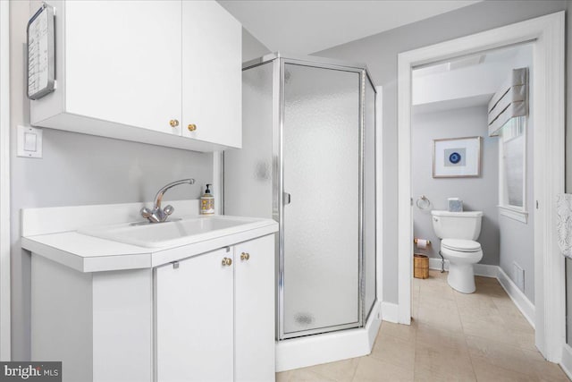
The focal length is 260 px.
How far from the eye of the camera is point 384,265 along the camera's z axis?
216 centimetres

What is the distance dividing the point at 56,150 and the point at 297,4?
5.84 feet

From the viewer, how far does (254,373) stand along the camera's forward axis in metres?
1.19

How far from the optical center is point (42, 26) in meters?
0.86

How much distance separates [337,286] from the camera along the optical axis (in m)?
1.72

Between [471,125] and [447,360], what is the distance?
9.81 feet

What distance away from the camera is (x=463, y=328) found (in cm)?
201

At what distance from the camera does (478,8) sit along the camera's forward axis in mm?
1826

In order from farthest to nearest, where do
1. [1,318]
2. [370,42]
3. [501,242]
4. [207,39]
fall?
[501,242]
[370,42]
[207,39]
[1,318]

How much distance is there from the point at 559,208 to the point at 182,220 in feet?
7.14

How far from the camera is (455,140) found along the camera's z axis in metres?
3.48

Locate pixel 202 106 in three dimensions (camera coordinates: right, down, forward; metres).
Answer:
(-0.42, -0.42, 1.28)

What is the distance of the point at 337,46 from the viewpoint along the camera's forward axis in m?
2.40

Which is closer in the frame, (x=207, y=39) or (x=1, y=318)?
(x=1, y=318)

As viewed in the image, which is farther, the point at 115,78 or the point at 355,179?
the point at 355,179

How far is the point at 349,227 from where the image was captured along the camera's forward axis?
1753 mm

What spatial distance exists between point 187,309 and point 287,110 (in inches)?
48.1

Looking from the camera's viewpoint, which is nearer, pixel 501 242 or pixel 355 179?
pixel 355 179

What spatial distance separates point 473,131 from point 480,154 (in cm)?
31

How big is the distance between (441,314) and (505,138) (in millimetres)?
2187

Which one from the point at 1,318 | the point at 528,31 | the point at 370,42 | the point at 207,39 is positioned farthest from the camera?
the point at 370,42

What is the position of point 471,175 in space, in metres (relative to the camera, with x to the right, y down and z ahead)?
(2.44, -0.20, 3.38)

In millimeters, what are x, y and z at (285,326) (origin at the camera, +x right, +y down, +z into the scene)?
(-3, 840, 1583)
